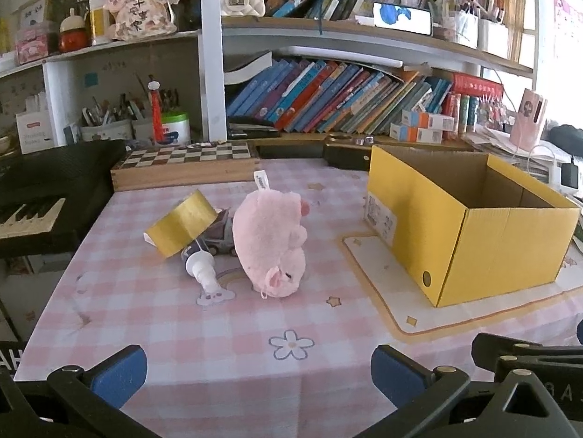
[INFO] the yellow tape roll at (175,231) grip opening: 4.2 cm
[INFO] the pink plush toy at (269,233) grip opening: 6.9 cm
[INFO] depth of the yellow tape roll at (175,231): 39.8 cm
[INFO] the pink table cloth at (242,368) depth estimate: 29.4 cm
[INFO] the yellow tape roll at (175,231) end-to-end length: 8.2 cm
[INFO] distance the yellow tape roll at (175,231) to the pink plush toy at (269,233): 11.9 cm
